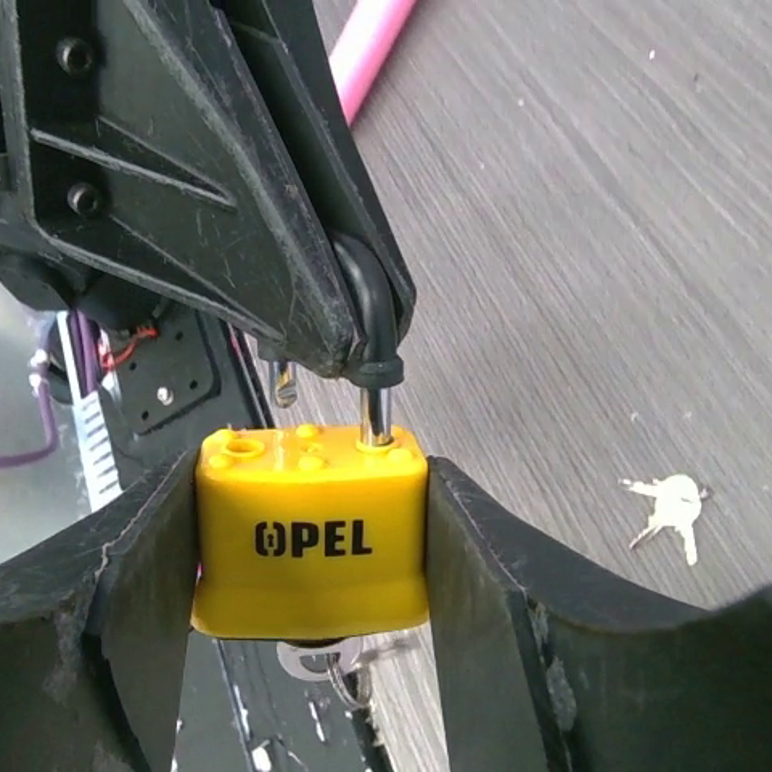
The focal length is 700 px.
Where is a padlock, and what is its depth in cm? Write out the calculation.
Pixel: (307, 489)
Endpoints: (310, 425), (310, 640)
Span in pixels = 640 - 425 = 215 px
Physical span ≈ 4.1 cm
Depth = focal length · physical span / span in pixels = 700 · 4.1 / 215 = 13.3 cm
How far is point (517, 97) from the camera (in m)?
0.41
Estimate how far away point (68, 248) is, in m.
0.15
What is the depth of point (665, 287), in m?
0.34
